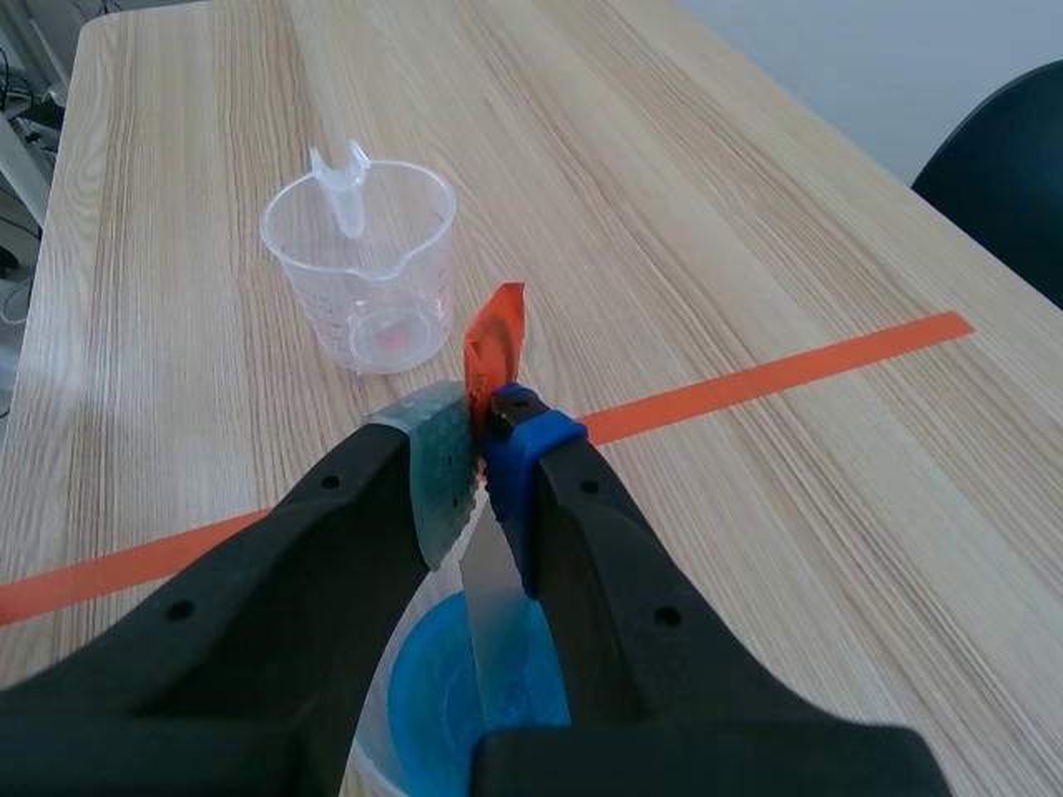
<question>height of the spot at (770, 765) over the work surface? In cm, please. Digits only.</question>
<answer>22.8</answer>
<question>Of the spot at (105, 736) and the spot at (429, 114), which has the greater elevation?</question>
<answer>spot at (105, 736)</answer>
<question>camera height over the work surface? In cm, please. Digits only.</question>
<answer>27.7</answer>
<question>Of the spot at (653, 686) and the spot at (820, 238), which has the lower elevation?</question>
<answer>spot at (820, 238)</answer>
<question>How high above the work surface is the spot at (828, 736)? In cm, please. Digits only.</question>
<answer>22.6</answer>
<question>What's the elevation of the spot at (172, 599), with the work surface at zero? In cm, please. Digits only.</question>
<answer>21.3</answer>
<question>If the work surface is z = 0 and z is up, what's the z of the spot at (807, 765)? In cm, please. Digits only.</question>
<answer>22.7</answer>
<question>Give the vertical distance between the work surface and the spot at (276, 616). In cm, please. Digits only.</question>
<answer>20.6</answer>
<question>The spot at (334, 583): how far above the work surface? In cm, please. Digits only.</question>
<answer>19.7</answer>
